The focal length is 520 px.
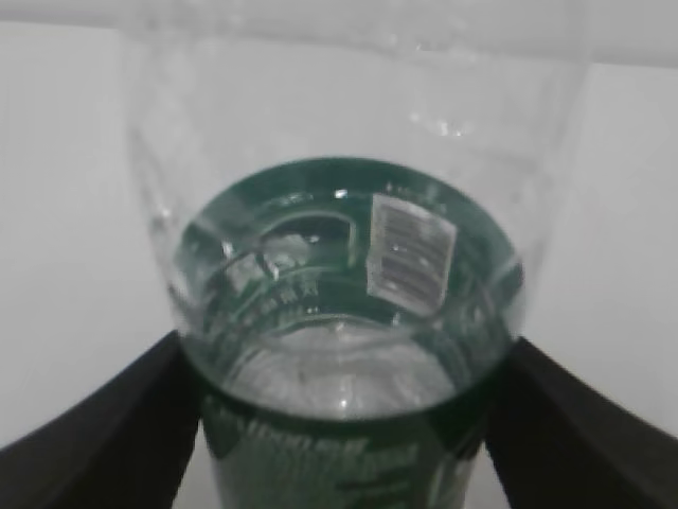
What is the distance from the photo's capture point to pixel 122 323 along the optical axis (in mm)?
178

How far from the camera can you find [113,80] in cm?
32.2

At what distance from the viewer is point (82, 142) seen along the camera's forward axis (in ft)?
0.88

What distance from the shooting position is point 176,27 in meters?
0.37

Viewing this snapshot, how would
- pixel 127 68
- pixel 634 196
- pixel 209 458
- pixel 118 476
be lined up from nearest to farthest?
pixel 118 476 < pixel 209 458 < pixel 634 196 < pixel 127 68

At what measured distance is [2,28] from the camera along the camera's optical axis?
1.281ft

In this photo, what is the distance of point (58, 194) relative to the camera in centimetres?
23.4

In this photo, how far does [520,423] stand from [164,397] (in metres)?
0.06

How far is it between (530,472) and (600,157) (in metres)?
0.21

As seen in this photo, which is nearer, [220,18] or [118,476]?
[118,476]

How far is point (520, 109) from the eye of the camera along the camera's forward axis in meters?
0.30

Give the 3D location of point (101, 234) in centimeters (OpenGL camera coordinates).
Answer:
(-9.8, 0.0, -21.3)

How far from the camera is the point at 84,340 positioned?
0.567 feet

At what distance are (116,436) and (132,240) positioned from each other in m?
0.15

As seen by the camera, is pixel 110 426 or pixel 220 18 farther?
pixel 220 18

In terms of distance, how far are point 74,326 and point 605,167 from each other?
9.39 inches

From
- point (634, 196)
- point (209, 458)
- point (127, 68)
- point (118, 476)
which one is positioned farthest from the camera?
point (127, 68)

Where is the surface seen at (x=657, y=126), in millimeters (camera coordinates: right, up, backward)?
(169, 58, -281)

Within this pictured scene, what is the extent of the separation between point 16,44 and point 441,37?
29.7 centimetres

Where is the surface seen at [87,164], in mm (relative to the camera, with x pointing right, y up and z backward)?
(-122, 34, -252)

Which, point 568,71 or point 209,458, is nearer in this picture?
point 209,458

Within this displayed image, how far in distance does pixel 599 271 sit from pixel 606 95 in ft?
0.52

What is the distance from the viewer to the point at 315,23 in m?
0.37
